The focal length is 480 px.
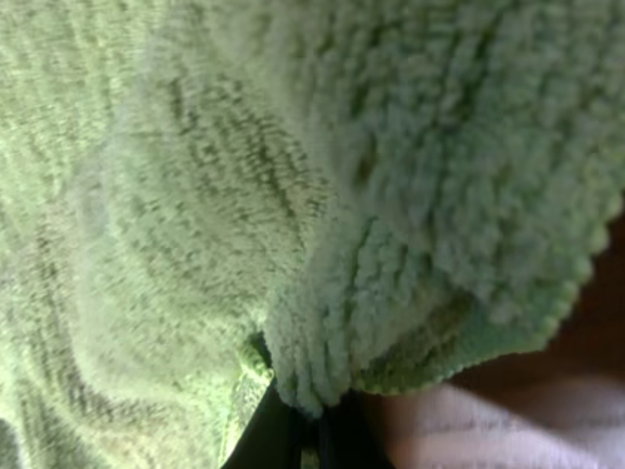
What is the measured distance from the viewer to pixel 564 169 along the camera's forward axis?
0.066 metres

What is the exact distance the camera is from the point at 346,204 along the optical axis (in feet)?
0.269

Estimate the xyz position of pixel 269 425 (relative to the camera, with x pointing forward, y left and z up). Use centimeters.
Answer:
(7.3, 0.7, -2.9)

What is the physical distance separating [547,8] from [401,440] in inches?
3.57

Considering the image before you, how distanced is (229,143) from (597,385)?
0.079 metres

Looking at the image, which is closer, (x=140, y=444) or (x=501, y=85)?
(x=501, y=85)

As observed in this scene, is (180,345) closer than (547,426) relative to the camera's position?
No

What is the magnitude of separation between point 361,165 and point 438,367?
3.9 cm

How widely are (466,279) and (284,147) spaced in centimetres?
4.0

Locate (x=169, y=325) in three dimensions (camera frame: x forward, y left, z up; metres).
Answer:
(0.117, 0.035, -0.022)

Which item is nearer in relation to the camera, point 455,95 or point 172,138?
point 455,95

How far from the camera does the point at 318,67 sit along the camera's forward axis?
3.00 inches

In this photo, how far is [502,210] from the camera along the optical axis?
2.78 inches

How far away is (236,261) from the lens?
10.1 centimetres

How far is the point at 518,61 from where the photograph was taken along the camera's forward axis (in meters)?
0.064

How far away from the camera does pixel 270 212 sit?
9.4cm

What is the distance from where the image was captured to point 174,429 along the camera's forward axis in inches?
5.44
